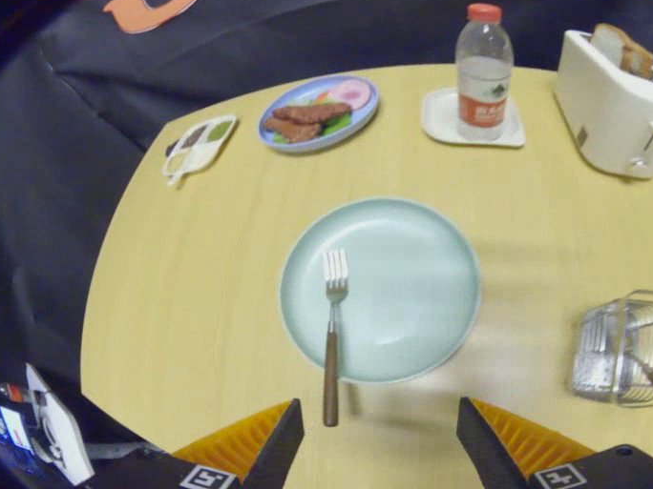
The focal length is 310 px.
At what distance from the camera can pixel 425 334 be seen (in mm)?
267

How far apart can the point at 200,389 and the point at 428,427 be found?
28.0 centimetres

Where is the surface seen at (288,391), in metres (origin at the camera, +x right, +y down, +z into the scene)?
(-0.047, 0.176, 0.292)

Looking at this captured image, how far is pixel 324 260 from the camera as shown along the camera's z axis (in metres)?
0.341

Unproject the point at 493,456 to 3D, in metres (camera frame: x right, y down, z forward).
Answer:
(0.056, 0.088, 0.072)

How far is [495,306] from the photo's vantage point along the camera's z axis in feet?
0.844

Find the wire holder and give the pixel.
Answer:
(634, 343)

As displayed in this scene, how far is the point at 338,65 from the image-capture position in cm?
61.5

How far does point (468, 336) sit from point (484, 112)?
0.969 ft

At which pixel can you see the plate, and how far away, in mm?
(411, 295), 291 mm

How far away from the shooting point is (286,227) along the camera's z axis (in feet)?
1.289

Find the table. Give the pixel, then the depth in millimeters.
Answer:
[193,307], 390 millimeters

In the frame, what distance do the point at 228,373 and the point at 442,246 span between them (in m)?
0.298

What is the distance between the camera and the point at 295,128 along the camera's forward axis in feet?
1.470

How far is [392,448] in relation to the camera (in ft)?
0.739

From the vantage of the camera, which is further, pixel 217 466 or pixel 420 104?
pixel 420 104

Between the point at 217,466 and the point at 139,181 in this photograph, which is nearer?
the point at 217,466

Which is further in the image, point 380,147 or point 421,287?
point 380,147

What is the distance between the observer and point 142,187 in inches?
23.86

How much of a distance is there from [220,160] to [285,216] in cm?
23.5
